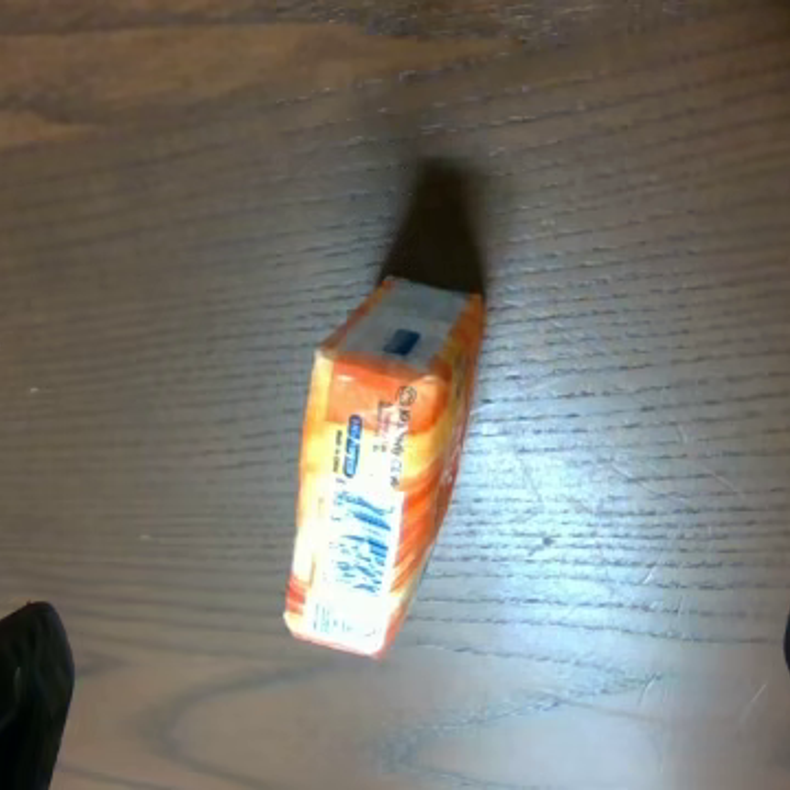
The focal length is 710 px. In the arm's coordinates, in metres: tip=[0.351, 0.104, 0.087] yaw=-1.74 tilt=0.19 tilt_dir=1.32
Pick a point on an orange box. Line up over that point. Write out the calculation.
Orange box: pixel (396, 363)
Going straight down, the gripper lands at: (479, 402)
Offset right in the picture ≈ -0.013 m
Offset up in the picture ≈ 0.021 m
Picture right, in the arm's axes = (cos(yaw), sin(yaw)) = (cos(-1.74), sin(-1.74)) = (-0.168, -0.986)
Picture up, in the arm's axes = (-sin(yaw), cos(yaw)) = (0.986, -0.168)
Move = offset right * picture right + offset up * picture up = -0.013 * (-0.168, -0.986) + 0.021 * (0.986, -0.168) = (0.023, 0.009) m
Target = tip + move = (0.351, 0.104) + (0.023, 0.009) = (0.374, 0.113) m
Length of the move = sqrt(0.023^2 + 0.009^2) = 0.025 m
Already lined up (within 0.02 m)? 0.025 >= 0.02, so no
